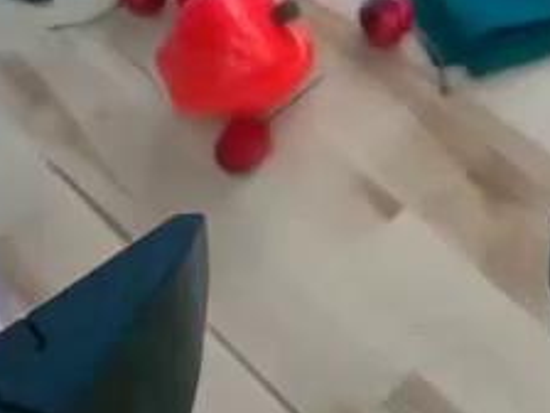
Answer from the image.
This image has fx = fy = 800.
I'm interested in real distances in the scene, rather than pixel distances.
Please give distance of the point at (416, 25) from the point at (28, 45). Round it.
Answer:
0.17m
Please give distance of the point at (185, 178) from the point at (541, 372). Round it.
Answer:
0.16m
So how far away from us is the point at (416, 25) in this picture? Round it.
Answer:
0.34m
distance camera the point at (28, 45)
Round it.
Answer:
0.36m
